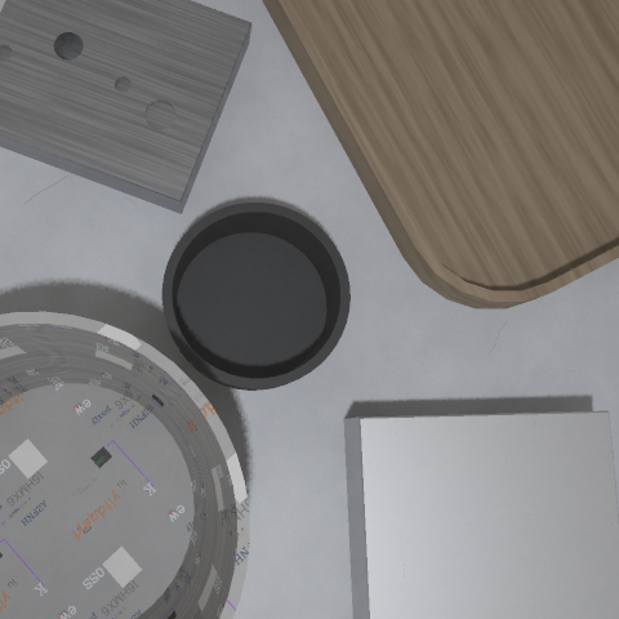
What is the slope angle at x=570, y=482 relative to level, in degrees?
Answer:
0 deg.
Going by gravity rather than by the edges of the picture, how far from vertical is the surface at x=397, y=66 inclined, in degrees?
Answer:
90 deg.
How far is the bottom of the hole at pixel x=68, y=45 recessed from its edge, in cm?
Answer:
2.1 cm.
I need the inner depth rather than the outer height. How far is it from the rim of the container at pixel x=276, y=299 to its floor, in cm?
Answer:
3.6 cm.
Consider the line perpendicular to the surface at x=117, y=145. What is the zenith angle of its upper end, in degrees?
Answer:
0 deg.
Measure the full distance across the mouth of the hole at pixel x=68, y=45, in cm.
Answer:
1.5 cm.
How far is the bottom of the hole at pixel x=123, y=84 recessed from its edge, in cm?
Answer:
0.5 cm.
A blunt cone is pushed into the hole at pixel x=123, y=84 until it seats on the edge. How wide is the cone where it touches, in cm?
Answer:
0.8 cm.
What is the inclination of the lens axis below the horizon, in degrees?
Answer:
79 deg.
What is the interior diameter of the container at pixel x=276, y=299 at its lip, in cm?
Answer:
7.8 cm.
